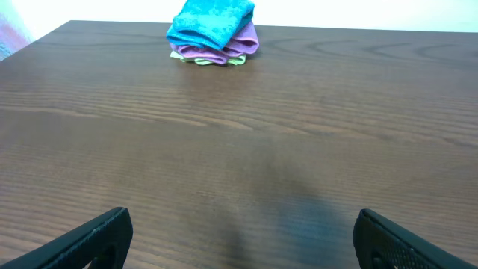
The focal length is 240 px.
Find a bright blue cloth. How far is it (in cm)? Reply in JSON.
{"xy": [210, 19], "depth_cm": 38.9}
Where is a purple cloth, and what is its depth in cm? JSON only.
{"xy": [243, 45], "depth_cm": 42.5}
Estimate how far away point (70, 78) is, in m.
0.42
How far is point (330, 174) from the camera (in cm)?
27.0
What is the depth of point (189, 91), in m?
0.39
